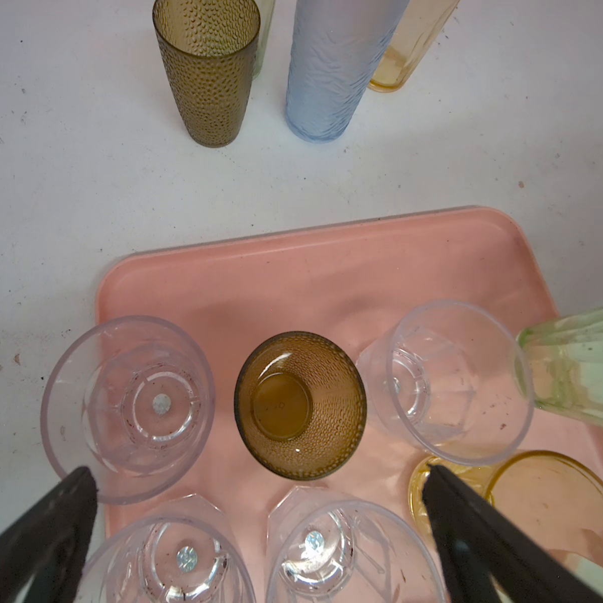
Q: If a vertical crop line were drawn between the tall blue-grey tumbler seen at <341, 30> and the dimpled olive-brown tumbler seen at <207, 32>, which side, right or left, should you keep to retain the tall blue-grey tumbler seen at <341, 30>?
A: right
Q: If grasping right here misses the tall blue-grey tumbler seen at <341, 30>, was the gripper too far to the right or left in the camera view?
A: left
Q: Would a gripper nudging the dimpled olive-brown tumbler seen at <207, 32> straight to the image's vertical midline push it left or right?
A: right
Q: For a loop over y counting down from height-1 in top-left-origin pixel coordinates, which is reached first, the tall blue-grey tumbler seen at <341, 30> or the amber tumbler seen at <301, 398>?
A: the amber tumbler
